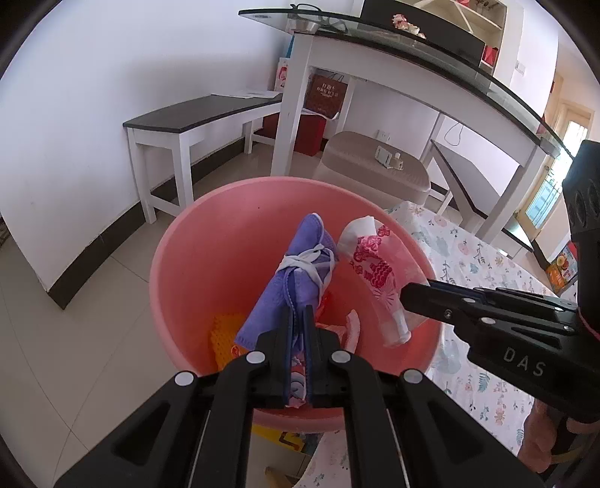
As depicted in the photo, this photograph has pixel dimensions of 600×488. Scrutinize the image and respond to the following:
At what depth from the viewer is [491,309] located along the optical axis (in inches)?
2.93

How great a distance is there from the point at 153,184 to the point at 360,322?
946mm

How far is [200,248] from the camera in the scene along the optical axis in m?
0.192

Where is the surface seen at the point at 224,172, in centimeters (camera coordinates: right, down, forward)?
(-41.6, -47.3, 120.7)

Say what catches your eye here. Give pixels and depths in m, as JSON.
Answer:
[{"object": "bench", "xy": [202, 112], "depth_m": 0.600}, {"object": "purple mask", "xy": [288, 285], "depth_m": 0.127}, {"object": "pink bucket", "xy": [176, 262], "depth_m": 0.158}]

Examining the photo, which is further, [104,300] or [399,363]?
[104,300]

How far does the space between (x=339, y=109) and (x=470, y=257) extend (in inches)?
52.66

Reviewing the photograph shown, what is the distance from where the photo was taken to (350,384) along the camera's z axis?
0.211 ft

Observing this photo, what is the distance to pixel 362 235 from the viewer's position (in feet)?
0.449

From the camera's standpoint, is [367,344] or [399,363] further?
[367,344]

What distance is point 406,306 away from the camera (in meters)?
0.121

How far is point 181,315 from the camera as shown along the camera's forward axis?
158mm

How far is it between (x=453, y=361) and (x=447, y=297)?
0.116 meters

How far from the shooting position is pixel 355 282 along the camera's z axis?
259 mm

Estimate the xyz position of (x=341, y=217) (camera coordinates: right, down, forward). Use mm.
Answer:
(44, -40, 236)

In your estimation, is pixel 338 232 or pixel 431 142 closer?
pixel 338 232

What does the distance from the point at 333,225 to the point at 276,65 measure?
157.8 cm

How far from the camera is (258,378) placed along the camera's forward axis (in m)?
0.072
